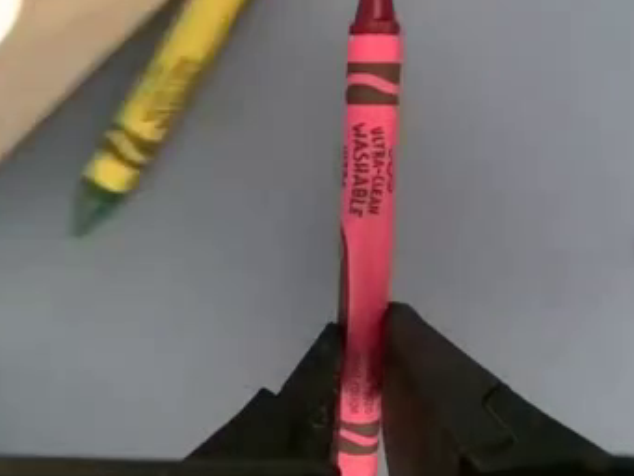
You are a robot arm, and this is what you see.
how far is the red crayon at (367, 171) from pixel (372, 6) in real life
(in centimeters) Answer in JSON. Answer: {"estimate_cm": 2.5}
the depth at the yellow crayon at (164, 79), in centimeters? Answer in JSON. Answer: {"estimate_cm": 11.0}
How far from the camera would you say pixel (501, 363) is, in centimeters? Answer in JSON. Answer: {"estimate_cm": 13.0}
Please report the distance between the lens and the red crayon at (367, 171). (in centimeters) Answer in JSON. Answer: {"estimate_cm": 9.3}
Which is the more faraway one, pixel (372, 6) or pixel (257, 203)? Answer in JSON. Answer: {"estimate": "pixel (257, 203)"}
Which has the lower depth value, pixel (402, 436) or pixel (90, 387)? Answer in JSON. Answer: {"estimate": "pixel (402, 436)"}
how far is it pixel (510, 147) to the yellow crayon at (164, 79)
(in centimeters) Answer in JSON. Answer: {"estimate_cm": 6.7}
